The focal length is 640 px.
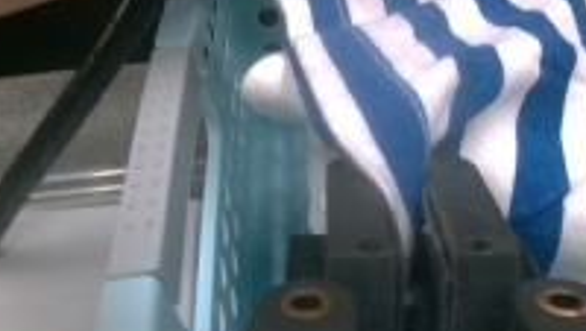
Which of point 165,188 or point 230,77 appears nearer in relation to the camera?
point 165,188

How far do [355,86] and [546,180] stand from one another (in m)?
0.040

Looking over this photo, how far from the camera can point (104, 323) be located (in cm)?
12.0

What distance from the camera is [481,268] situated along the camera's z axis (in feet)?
0.246

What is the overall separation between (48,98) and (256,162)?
131.4 cm

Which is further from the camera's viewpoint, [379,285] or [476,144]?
[476,144]

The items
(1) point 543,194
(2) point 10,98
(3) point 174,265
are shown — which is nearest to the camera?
(1) point 543,194

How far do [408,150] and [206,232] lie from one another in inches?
3.51

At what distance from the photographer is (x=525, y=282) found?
0.239ft

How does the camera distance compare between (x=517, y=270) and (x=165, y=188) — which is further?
(x=165, y=188)

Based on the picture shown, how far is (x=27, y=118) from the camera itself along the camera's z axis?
1.412 metres

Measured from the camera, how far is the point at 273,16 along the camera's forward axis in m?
0.246

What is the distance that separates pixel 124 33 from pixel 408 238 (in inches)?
5.54

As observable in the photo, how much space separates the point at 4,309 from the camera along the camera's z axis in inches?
8.94

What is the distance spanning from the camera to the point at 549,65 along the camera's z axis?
0.143m

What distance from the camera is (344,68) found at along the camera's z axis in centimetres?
12.5

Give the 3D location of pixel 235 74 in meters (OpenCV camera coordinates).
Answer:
(-0.021, -0.035, 0.249)

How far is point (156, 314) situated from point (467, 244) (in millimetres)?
67

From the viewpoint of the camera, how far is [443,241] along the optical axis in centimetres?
8.0

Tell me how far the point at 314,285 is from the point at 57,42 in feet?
4.293

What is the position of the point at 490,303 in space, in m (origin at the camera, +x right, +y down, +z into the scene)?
(0.024, 0.017, 0.076)

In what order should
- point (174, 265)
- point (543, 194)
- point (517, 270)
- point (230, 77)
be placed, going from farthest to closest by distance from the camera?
1. point (230, 77)
2. point (174, 265)
3. point (543, 194)
4. point (517, 270)

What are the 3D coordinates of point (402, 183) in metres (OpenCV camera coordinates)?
(0.017, 0.003, 0.097)
